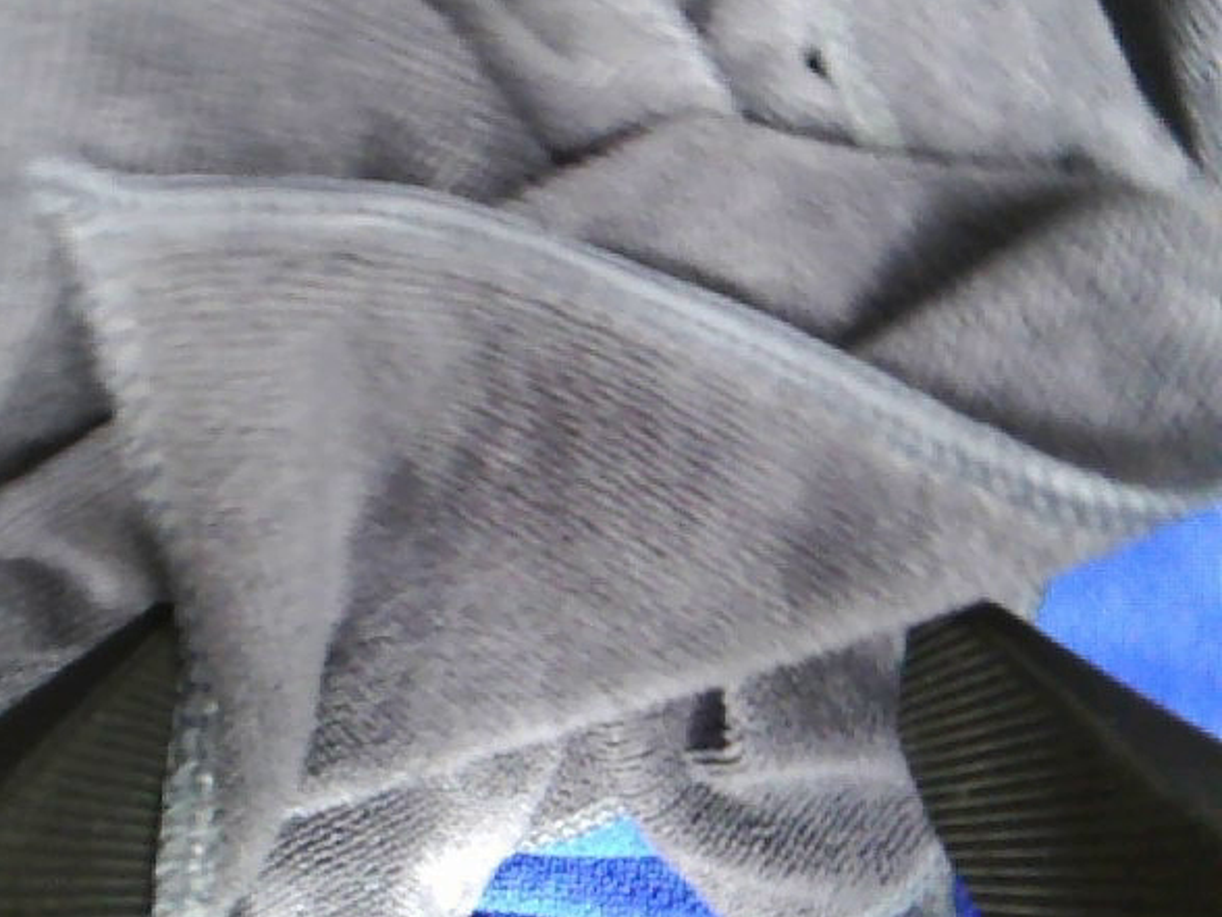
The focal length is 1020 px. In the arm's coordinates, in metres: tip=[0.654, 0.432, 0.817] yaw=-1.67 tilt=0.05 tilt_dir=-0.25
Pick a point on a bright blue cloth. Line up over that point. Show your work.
Bright blue cloth: pixel (1139, 608)
Spot straight below the gripper: (552, 667)
Error right in the image: about 0.085 m
Error up in the image: about -0.005 m, ignoring height (the point only appears above the landing spot because of the viewpoint)
Image right, in the arm's axes = (cos(yaw), sin(yaw)) = (cos(-1.67), sin(-1.67)) = (-0.099, -0.995)
Image up, in the arm's axes = (-sin(yaw), cos(yaw)) = (0.995, -0.099)
Move = error right * image right + error up * image up = 0.085 * (-0.099, -0.995) + (-0.005) * (0.995, -0.099) = (-0.013, -0.084) m
Goal = tip + move = (0.654, 0.432) + (-0.013, -0.084) = (0.641, 0.348) m
Length of the move = sqrt((-0.013)^2 + (-0.084)^2) = 0.085 m
Lined up to begin with (within 0.02 m)? 0.085 >= 0.02, so no
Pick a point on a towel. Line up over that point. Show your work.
Towel: pixel (516, 464)
Spot straight below the gripper: (552, 667)
Error right in the image: about -0.005 m
Error up in the image: about 0.028 m
Image right, in the arm's axes = (cos(yaw), sin(yaw)) = (cos(-1.67), sin(-1.67)) = (-0.099, -0.995)
Image up, in the arm's axes = (-sin(yaw), cos(yaw)) = (0.995, -0.099)
Move = error right * image right + error up * image up = -0.005 * (-0.099, -0.995) + 0.028 * (0.995, -0.099) = (0.028, 0.002) m
Goal = tip + move = (0.654, 0.432) + (0.028, 0.002) = (0.682, 0.434) m
Length of the move = sqrt(0.028^2 + 0.002^2) = 0.028 m
Lined up to begin with (within 0.02 m)? 0.028 >= 0.02, so no
